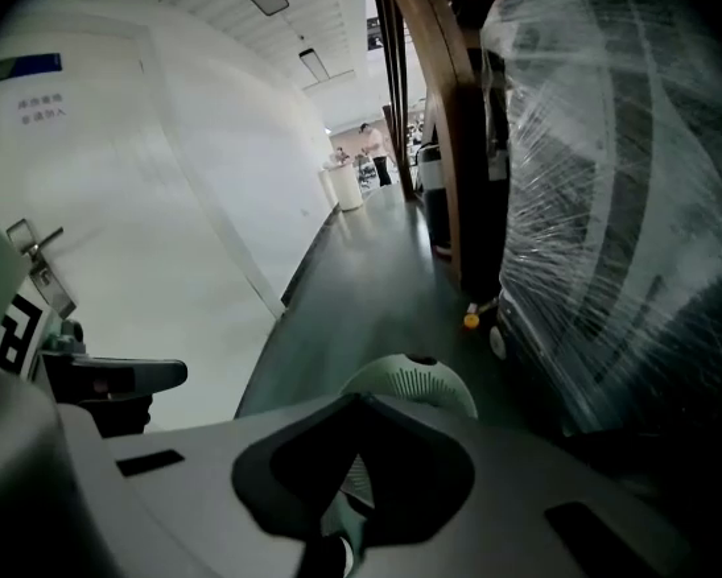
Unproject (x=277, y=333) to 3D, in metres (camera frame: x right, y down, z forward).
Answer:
(-0.531, 0.280, 1.196)

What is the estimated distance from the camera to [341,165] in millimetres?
2823

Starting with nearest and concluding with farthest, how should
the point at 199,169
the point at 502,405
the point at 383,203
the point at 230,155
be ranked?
the point at 502,405 → the point at 199,169 → the point at 230,155 → the point at 383,203

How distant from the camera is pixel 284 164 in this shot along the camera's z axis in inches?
72.42

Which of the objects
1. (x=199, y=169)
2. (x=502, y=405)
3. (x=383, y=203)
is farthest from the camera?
(x=383, y=203)

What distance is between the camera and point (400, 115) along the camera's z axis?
1.54m

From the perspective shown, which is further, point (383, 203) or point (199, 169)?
point (383, 203)

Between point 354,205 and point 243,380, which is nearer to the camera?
point 243,380

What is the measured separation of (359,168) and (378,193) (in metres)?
1.40

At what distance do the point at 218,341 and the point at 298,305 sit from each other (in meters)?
0.62

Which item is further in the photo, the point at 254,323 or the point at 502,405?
the point at 254,323

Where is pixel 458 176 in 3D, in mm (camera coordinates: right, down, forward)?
(393, -458, 704)

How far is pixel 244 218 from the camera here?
1.17 metres

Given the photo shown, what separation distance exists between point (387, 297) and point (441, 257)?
19.92 inches

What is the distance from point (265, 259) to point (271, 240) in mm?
195

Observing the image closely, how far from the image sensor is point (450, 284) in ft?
3.56

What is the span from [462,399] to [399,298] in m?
0.75

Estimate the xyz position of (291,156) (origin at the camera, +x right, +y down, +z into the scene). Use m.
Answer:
(-0.807, -1.552, 2.024)

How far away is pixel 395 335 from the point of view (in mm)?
922

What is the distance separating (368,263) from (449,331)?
88.5 centimetres

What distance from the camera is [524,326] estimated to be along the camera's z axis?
0.45 m

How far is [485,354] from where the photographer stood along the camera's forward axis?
0.70m

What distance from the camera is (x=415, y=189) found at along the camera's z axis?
2.50m
